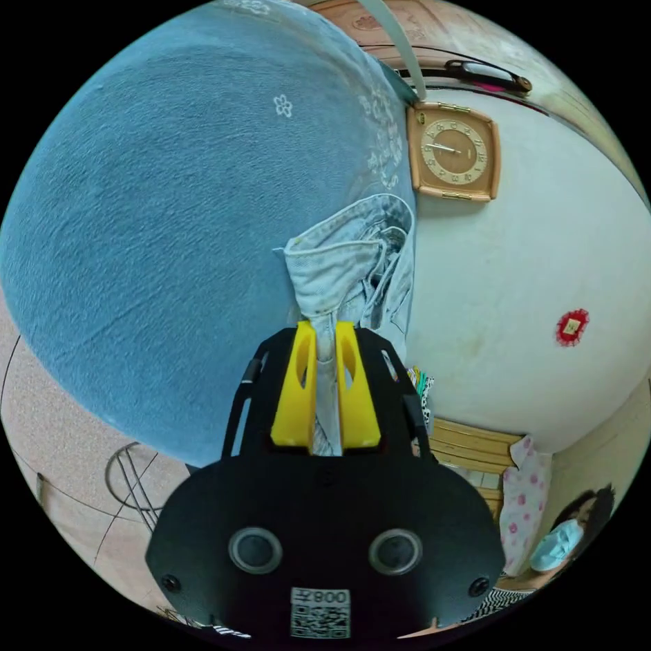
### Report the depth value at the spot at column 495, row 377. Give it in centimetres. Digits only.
120.0

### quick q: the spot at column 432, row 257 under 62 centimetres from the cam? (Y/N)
N

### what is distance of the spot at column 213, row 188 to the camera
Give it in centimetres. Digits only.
9.3

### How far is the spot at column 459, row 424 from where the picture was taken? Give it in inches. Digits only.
71.6

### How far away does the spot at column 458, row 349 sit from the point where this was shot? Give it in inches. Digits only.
49.0

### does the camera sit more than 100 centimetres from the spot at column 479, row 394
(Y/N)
Y

